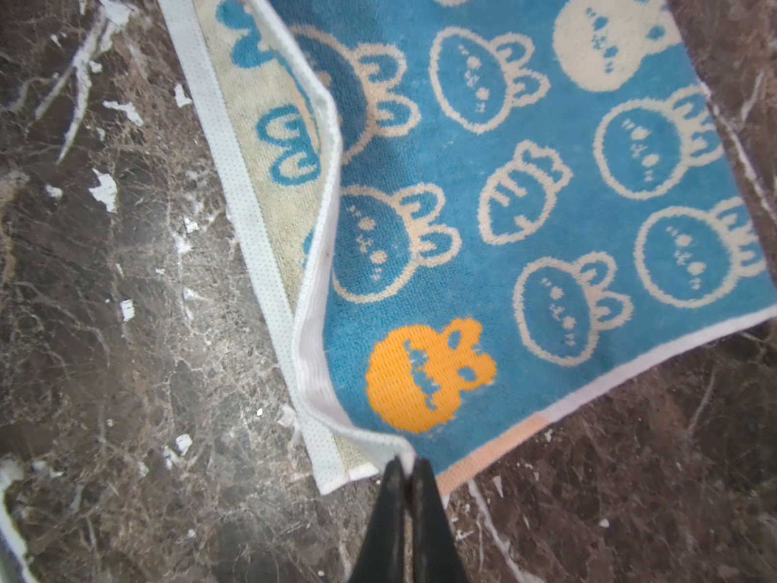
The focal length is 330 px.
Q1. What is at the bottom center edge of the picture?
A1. Dark gripper jaws

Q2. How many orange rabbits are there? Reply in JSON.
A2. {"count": 1}

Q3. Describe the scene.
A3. A blue towel-like cloth with cream rabbit outlines lies on a dark brown marbled surface with white veins. Its left edge is folded over, showing the paler reverse side. A dark gripper at the bottom is at the cloth's lower corner.

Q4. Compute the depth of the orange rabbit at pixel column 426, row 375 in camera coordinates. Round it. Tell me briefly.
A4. Looks like 16 cm.

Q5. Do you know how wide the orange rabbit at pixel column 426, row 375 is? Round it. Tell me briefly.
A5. Around 6 cm, I'd say.

